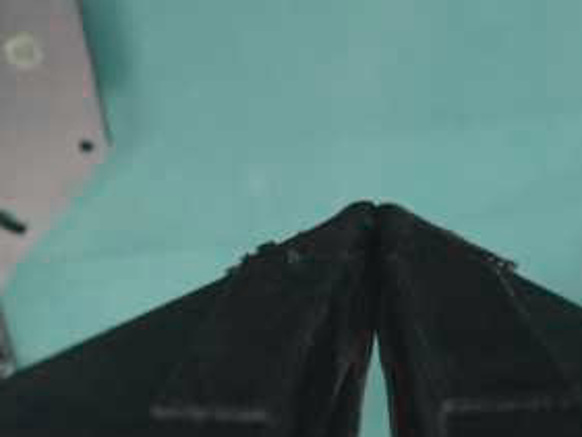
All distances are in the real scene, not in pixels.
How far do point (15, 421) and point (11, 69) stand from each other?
0.351 m

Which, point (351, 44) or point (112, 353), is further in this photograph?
point (351, 44)

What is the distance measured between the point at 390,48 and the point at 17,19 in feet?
0.393

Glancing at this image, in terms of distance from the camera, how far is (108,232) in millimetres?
468

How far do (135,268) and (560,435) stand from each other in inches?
15.46

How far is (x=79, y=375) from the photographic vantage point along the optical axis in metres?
0.103

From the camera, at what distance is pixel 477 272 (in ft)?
0.425

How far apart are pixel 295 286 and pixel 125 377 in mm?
29

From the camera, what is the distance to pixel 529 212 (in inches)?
18.44

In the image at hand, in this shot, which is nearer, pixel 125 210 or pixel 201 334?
pixel 201 334

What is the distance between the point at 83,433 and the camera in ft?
0.300

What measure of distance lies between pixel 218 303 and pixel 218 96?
324 millimetres

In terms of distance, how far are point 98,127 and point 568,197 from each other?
0.547 ft

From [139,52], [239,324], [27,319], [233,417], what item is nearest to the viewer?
[233,417]

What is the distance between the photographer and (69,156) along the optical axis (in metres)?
0.434

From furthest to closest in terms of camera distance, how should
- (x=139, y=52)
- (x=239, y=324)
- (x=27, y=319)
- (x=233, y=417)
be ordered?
(x=27, y=319) > (x=139, y=52) > (x=239, y=324) > (x=233, y=417)

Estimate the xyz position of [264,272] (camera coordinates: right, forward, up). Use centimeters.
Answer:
(-0.3, 13.2, -0.5)

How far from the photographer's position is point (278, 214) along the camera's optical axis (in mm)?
466

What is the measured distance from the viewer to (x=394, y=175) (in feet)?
1.505

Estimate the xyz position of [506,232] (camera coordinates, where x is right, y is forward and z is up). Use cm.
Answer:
(7.7, 47.2, -0.5)

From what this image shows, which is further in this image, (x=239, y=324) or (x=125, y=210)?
(x=125, y=210)

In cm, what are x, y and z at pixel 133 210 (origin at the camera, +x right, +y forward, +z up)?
(-5.5, 46.3, 0.3)

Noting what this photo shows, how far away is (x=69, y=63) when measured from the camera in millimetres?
419
